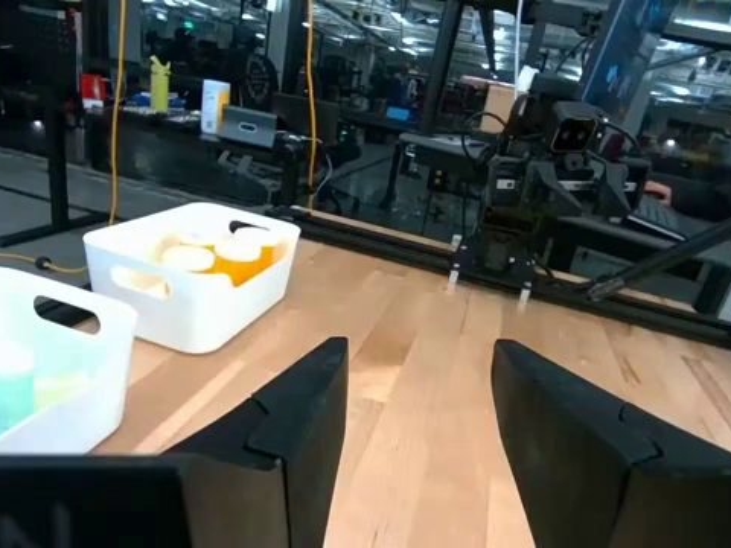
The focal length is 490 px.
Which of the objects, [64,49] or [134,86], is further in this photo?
[134,86]

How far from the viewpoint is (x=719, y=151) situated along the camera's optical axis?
2870mm

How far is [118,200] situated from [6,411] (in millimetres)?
3182

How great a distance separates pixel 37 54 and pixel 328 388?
255.7 centimetres

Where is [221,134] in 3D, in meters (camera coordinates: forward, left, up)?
(1.872, 0.541, 0.524)

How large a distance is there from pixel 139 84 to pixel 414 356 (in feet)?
8.34

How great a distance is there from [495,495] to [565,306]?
0.43 meters

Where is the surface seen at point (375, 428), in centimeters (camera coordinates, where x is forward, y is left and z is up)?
(38.9, -0.8, -12.3)

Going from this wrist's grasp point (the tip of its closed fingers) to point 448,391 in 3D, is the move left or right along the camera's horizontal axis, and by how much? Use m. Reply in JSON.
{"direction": "right", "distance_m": 0.064}

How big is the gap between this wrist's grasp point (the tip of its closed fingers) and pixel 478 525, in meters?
0.26

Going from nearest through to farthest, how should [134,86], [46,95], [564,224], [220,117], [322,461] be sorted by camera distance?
[322,461] < [564,224] < [220,117] < [46,95] < [134,86]

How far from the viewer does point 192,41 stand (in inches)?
127.36

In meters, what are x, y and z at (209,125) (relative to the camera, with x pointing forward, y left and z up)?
(1.929, 0.605, 0.575)

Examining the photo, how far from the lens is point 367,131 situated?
2.93m

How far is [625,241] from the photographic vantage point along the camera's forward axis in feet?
3.15

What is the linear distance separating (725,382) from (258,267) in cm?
56.0

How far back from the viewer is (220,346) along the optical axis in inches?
18.00

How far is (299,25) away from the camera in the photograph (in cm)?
310.0

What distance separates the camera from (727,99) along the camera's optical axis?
110.22 inches

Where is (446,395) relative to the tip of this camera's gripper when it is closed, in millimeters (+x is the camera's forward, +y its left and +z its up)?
(340, -62, -91)

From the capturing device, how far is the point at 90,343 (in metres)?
0.35

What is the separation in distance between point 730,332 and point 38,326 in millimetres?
822

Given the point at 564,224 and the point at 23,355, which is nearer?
the point at 23,355

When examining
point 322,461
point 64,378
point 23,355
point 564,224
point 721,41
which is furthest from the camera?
point 721,41

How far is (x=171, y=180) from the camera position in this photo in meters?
3.42

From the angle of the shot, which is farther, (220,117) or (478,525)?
(220,117)

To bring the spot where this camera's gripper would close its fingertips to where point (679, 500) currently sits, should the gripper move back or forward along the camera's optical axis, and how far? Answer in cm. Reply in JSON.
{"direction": "back", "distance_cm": 6.2}
